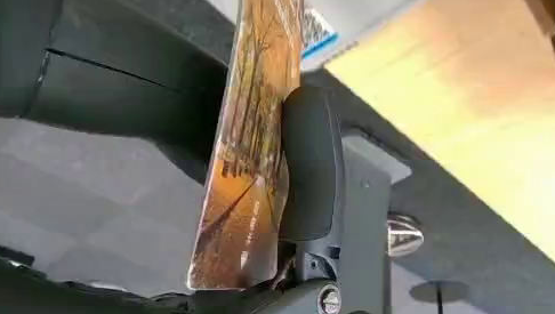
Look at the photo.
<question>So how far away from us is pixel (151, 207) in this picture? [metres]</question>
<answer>2.007 metres</answer>
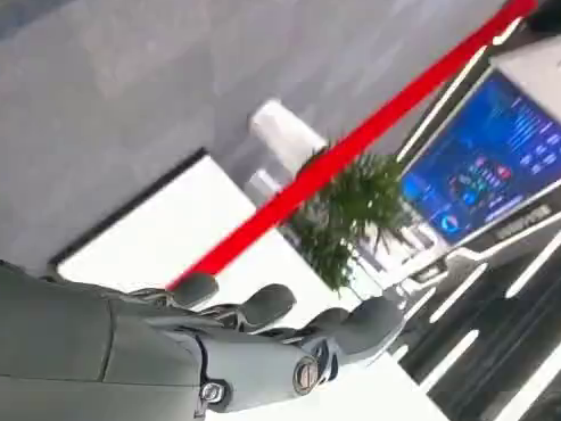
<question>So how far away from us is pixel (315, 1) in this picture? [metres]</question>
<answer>2.419 metres</answer>
